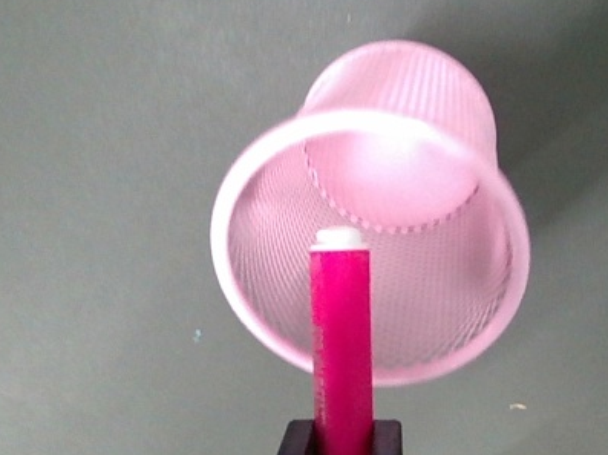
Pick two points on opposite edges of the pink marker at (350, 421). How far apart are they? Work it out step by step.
True size ~ 1.4 cm
Opposite edges: (316, 422), (373, 421)
Size in the image = sqrt((373 - 316)**2 + (422 - 421)**2) = 57 px
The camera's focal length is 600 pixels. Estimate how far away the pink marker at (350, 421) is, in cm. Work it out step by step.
Depth = focal length * true size / size in the image = 600 * 1.4 / 57 = 14.7 cm
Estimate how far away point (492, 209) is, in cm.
19.3
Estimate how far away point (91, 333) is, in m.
0.32
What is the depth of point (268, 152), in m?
0.15
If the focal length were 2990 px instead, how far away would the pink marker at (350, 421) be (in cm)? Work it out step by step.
Depth = focal length * true size / size in the image = 2990 * 1.4 / 57 = 73.4 cm
